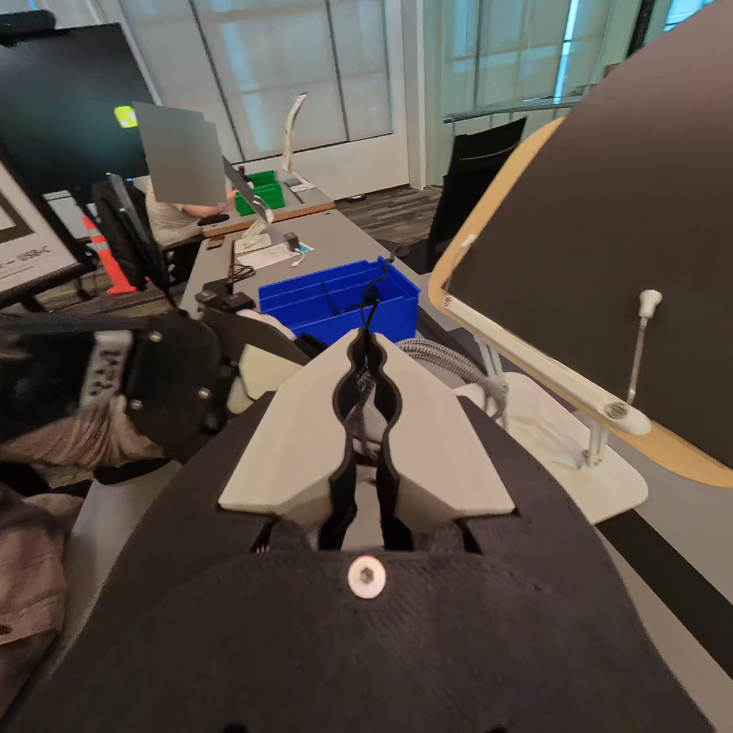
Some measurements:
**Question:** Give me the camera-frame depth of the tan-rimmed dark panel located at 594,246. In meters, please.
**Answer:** Around 0.264 meters.

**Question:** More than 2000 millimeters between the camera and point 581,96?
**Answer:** yes

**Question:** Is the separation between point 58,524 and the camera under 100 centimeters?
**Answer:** yes

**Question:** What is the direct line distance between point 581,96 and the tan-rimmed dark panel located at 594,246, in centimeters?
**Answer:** Approximately 596.4 centimeters.

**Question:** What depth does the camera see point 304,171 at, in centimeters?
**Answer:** 448.4 centimeters from the camera.

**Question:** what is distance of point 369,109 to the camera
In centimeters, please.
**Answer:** Its depth is about 441.1 centimeters.

